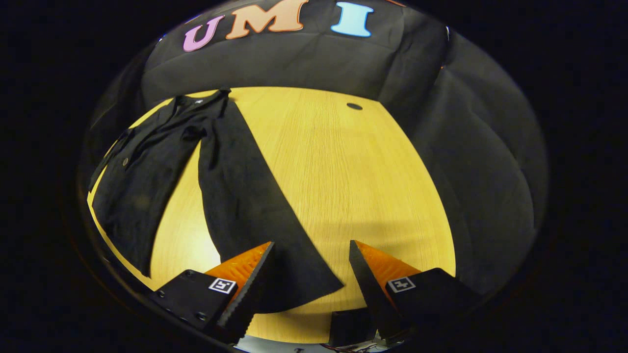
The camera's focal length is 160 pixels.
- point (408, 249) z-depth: 20.2cm
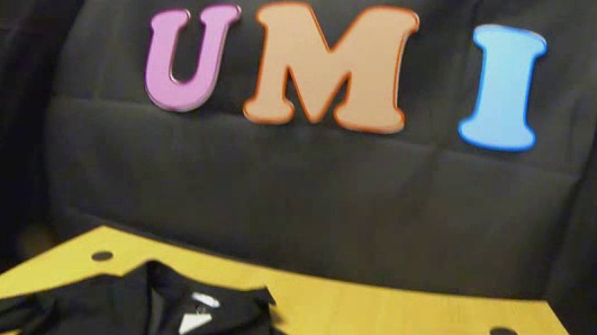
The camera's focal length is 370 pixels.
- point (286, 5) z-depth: 79.9cm
